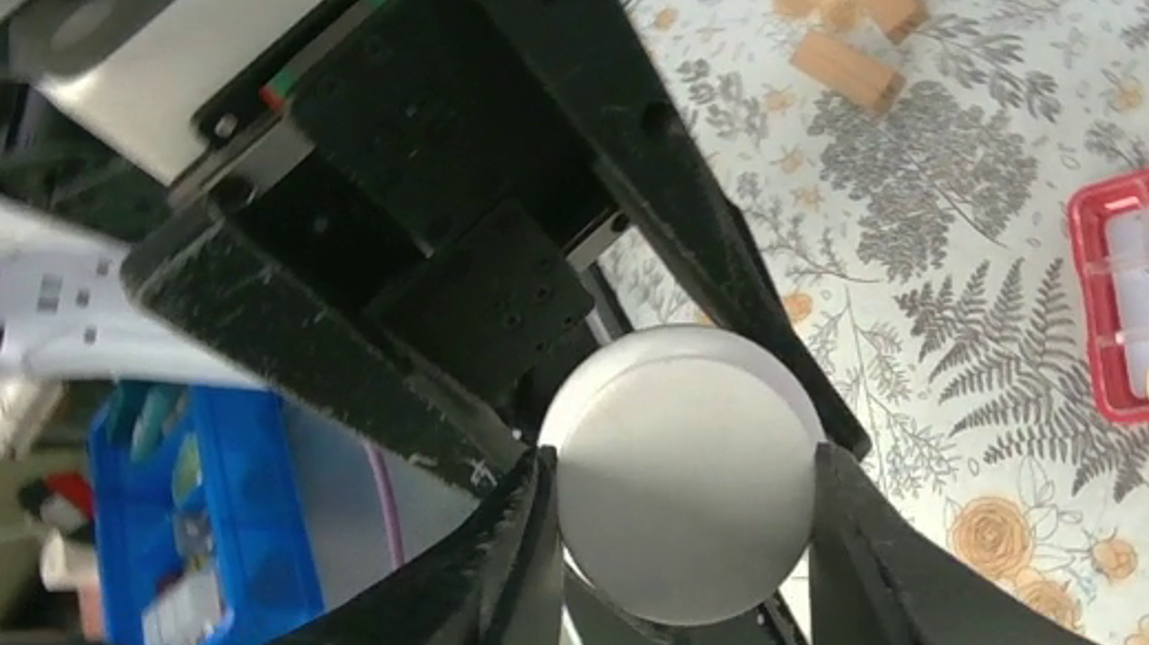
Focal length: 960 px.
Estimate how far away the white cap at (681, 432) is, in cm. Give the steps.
Real span ≈ 4.4 cm
Edges: (681, 328), (681, 624)
Span in pixels = 624 - 328 = 296 px
Distance = focal length · real span / span in pixels = 960 · 4.4 / 296 = 14.3 cm
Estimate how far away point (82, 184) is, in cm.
26.9
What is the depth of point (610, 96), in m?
0.179
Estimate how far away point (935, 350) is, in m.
0.500
